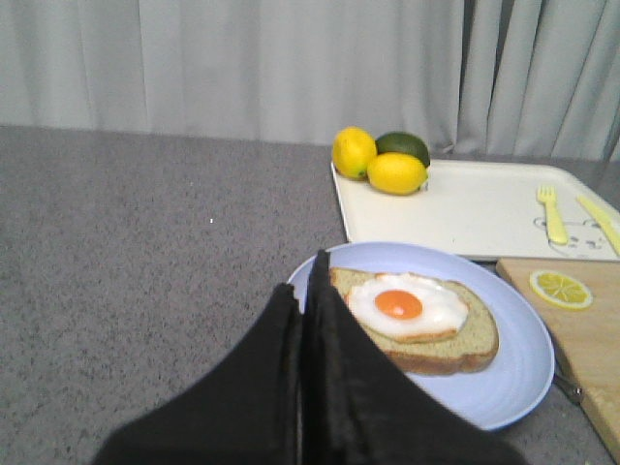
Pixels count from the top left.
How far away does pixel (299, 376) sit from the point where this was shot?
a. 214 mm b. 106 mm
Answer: b.
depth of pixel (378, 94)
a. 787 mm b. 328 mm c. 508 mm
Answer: a.
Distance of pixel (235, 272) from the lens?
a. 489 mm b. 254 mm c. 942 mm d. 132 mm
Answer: a.
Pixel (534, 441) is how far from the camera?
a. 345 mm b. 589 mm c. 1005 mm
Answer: a.
